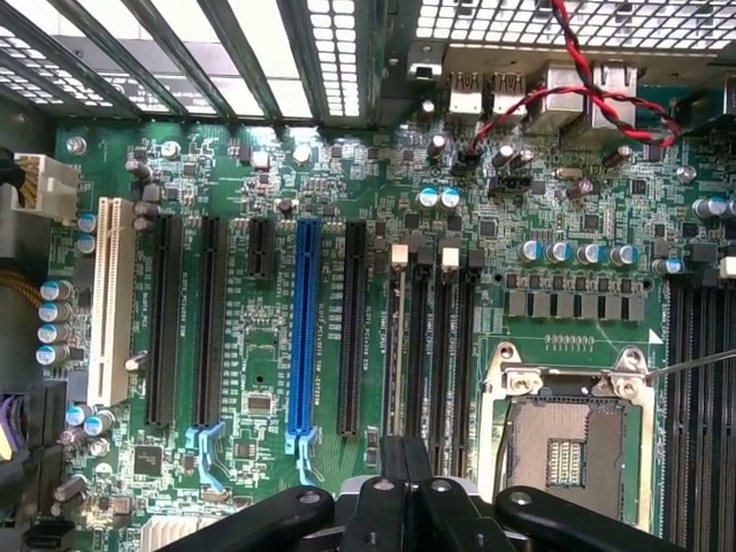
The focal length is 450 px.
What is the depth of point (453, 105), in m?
0.185
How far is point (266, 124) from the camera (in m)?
0.200
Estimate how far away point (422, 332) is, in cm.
19.8
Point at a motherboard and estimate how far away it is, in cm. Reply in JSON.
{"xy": [292, 296], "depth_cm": 19.9}
